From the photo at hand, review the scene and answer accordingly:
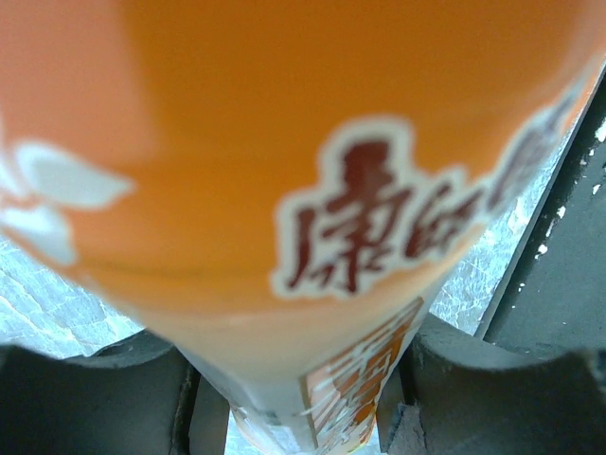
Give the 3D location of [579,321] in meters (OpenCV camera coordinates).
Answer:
(0.130, 0.044, 0.176)

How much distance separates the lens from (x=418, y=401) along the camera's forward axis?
2.58 inches

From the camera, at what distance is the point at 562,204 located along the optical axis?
0.145 meters

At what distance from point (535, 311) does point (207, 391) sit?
0.163 metres

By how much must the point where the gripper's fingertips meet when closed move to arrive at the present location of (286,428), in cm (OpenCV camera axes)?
(-0.4, 3.0, -6.0)

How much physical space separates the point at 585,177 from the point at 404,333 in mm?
112

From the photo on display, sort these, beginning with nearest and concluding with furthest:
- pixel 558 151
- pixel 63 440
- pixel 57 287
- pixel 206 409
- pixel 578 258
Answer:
pixel 63 440, pixel 206 409, pixel 558 151, pixel 578 258, pixel 57 287

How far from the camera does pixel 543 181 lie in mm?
141

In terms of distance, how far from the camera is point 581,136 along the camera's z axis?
0.130 meters

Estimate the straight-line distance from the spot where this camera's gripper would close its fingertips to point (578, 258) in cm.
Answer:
11.7

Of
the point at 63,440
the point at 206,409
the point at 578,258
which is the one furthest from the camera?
the point at 578,258

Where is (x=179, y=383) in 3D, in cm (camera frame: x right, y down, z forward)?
(-2.2, 2.6, 6.2)

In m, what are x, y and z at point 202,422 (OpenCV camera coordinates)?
(-0.022, 0.039, 0.075)

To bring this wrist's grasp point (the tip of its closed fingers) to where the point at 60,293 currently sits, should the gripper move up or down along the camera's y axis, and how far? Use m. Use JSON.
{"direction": "down", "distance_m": 0.019}

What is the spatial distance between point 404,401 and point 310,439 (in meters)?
0.033

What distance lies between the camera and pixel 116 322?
226 mm

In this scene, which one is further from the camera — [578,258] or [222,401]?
[578,258]

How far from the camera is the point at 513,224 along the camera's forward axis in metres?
0.153

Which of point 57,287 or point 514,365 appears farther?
point 57,287

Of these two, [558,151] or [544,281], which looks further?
[544,281]

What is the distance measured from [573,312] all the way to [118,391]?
0.196 meters

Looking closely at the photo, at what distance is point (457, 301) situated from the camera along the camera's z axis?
18.1 cm

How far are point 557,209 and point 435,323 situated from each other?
9.3cm

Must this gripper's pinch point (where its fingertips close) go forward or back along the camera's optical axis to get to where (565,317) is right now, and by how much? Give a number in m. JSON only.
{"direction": "forward", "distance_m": 0.026}

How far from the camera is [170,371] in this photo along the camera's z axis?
0.060 meters

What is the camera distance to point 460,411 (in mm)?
54

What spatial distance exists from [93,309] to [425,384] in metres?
0.220
